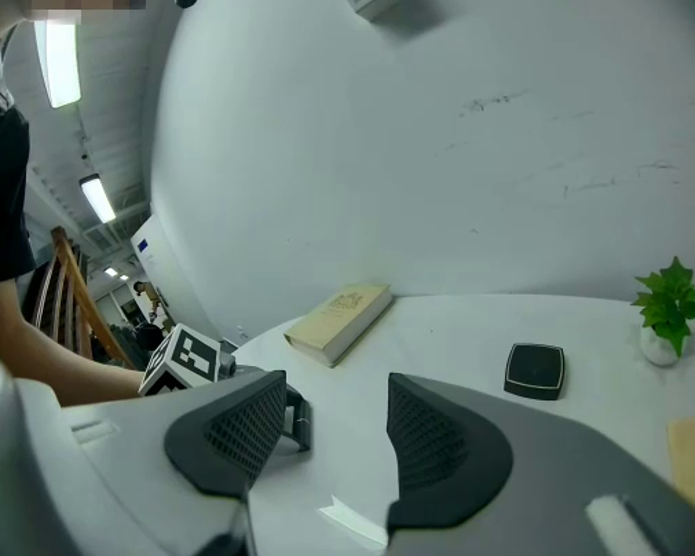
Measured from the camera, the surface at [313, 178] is 47.1 centimeters away.
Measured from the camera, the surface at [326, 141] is 40.0 centimeters away.
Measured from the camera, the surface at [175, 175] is 102.8 centimeters away.
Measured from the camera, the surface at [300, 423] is 24.1 centimeters away.
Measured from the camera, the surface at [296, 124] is 41.5 centimeters away.
